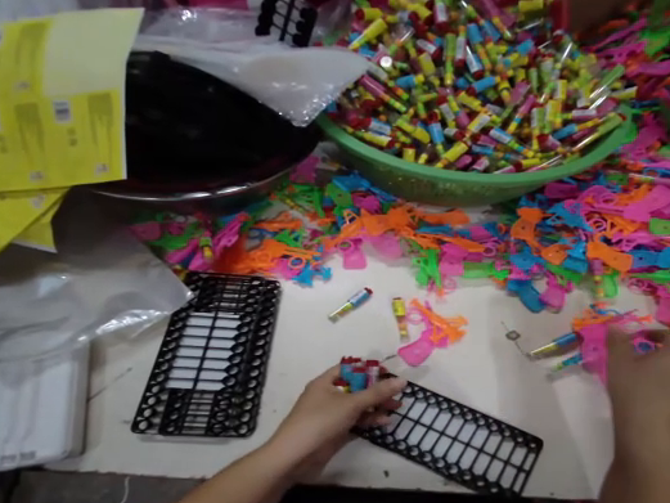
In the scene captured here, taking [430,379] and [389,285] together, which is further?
[389,285]

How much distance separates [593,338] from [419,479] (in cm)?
25.2

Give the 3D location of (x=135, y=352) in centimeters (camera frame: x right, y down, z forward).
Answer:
(-19.6, 13.6, 42.1)

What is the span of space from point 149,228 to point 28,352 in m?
0.201

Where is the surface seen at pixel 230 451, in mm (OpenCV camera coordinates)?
(-95, 241, 351)

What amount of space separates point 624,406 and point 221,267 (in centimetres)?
42.5

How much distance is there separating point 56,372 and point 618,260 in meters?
0.597

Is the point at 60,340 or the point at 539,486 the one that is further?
the point at 60,340

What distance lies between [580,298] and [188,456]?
0.461m

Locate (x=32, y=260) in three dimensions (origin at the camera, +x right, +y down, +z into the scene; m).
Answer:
(-0.333, 0.020, 0.511)

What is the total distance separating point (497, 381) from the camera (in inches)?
14.99

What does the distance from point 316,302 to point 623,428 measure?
12.68 inches

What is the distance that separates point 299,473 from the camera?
0.911 feet

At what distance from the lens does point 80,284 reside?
470 millimetres

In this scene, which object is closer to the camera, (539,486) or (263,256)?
(539,486)

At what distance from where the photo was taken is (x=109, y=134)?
0.401 m

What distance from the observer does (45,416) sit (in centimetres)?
35.8

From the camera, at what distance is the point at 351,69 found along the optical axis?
16.01 inches

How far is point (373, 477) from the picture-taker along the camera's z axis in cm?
32.8

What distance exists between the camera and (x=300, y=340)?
1.398 feet

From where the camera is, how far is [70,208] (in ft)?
1.788
